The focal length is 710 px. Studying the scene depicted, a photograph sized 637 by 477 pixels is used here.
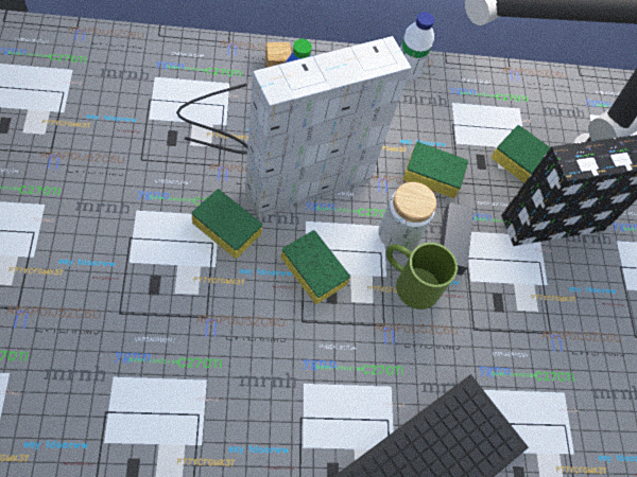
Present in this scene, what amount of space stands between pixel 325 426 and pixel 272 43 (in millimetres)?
668

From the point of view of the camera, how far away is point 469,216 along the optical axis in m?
1.152

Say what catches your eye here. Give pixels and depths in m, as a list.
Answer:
- block (458, 233): 1.135 m
- sponge (435, 170): 1.179 m
- box (321, 123): 0.965 m

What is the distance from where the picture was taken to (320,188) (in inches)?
44.65

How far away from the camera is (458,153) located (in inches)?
49.13

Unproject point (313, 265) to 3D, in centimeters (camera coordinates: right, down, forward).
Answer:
(-0.7, 4.1, 107.6)

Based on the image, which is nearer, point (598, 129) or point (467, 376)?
point (467, 376)

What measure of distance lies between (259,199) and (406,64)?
0.307 meters

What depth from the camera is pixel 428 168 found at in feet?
3.867

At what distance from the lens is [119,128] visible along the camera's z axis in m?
1.182

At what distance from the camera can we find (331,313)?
1.079 meters

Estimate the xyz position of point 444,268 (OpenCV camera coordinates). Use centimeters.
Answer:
(19.4, 4.6, 108.5)

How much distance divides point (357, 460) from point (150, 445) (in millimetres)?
282

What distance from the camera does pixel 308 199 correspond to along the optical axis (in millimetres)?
1153

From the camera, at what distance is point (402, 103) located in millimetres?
1283

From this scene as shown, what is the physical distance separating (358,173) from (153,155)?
338 mm
